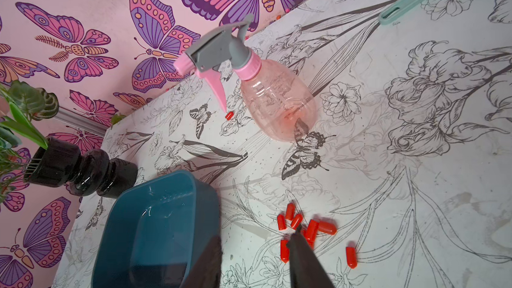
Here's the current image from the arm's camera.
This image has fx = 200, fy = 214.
Q: How much does the wrist need to advance for the fingertips to be even with the translucent pink plastic spray bottle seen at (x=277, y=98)? Tell me briefly.
A: Roughly 168 mm.
Q: Left of the end effector or right of it, where's the translucent pink plastic spray bottle? Tell me briefly.
A: Right for the translucent pink plastic spray bottle.
Q: Tell me whether the hand should shift up or down, as the wrist camera sees it, to point at the translucent pink plastic spray bottle. Tell me briefly.
A: That's a move up.
